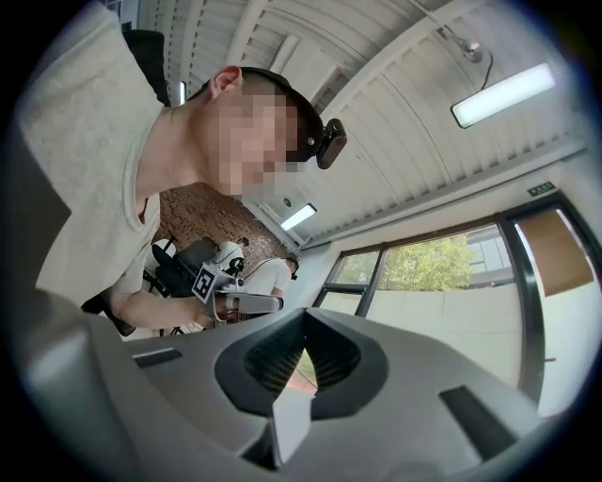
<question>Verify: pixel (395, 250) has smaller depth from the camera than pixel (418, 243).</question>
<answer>No.</answer>
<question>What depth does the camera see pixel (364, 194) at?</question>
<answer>1.91 meters.</answer>
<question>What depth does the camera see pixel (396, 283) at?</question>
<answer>1.44 meters.</answer>
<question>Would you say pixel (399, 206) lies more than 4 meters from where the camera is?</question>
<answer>No.</answer>
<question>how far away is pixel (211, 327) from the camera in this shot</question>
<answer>0.24 meters.</answer>
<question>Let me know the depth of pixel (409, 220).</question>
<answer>1.50 meters.</answer>
